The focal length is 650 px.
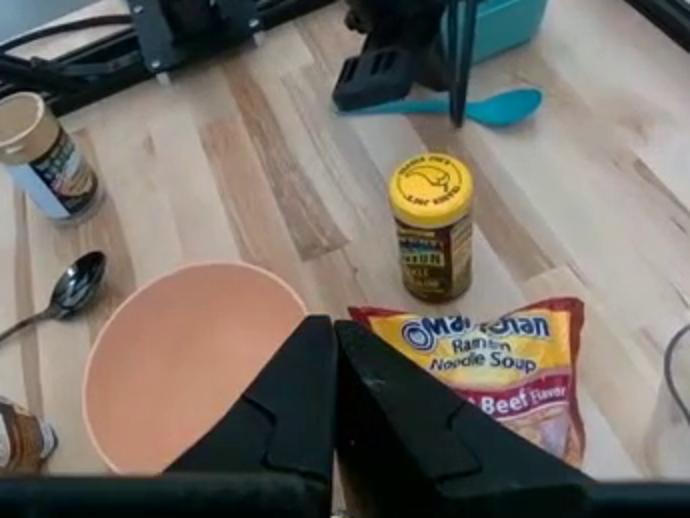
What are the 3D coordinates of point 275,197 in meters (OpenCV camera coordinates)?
(-0.060, -0.052, 0.544)

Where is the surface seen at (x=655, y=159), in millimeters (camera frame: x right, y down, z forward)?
(229, -75, 508)

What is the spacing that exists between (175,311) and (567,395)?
250mm

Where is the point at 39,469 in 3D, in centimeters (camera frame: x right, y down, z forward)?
(-21.6, 14.8, 44.0)

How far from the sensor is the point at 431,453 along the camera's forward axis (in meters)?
0.064

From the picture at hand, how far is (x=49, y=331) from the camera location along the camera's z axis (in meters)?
0.504

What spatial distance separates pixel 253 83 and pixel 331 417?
23.30 inches

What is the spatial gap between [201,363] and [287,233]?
13.0 centimetres

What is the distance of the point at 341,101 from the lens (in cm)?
44.7

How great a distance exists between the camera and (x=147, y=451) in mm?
407

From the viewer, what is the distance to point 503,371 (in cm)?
37.4

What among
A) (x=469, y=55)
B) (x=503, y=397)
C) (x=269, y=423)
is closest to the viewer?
(x=269, y=423)

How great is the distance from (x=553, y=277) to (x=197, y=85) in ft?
1.272

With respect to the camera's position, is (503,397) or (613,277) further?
(613,277)

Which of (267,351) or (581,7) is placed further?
(581,7)

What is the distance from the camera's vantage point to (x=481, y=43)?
0.567 m

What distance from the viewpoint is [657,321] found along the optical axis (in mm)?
441

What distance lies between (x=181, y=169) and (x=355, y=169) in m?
0.161

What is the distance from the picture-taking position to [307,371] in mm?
82

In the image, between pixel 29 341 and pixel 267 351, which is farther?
pixel 29 341

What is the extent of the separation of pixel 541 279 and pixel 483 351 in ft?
0.373

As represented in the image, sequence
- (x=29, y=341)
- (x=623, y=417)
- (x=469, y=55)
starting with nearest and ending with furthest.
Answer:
(x=623, y=417) < (x=469, y=55) < (x=29, y=341)

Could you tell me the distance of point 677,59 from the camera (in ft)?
1.823
